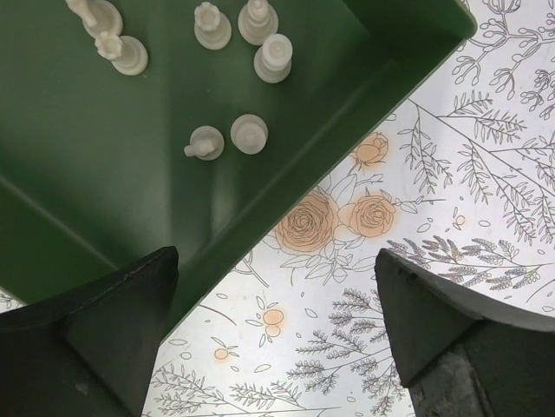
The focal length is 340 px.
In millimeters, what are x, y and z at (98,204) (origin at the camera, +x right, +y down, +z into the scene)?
(-100, -4, 186)

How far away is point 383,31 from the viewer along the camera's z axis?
6.39 inches

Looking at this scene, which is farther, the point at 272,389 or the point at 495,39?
the point at 272,389

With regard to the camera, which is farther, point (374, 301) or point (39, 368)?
point (374, 301)

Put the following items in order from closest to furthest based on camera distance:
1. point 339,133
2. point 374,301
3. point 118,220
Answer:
point 339,133 → point 118,220 → point 374,301

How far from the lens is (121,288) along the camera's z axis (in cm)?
9.7

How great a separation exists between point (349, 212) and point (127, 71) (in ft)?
0.460

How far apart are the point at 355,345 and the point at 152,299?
0.155 metres

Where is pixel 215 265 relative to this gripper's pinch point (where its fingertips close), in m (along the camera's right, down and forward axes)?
(-0.029, 0.007, 0.016)

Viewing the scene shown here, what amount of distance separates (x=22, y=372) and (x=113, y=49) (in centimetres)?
13.2

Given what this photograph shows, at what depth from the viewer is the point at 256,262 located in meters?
0.204

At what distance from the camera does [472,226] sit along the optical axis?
210mm

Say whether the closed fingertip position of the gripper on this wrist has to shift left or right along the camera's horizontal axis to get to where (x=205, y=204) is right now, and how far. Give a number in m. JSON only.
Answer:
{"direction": "left", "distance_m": 0.039}

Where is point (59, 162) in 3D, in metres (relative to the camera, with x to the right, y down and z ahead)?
(-0.117, -0.026, 0.178)

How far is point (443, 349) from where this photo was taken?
3.43 inches

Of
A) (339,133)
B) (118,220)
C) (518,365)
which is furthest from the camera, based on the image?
(118,220)

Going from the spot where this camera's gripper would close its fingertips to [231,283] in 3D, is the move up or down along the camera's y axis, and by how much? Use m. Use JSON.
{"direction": "down", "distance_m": 0.025}

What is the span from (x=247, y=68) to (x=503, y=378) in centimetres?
16.2

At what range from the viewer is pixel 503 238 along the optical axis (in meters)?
0.214

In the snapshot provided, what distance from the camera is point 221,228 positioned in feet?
0.639

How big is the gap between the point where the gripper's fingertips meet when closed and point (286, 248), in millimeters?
55

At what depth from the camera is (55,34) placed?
16.2 centimetres

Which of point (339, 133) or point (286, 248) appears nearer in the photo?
point (339, 133)

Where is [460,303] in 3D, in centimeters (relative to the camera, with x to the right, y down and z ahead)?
(4.6, 2.3, 8.5)

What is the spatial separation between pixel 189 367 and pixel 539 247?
9.52 inches

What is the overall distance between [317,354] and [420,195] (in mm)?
122

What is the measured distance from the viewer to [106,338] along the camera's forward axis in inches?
3.48
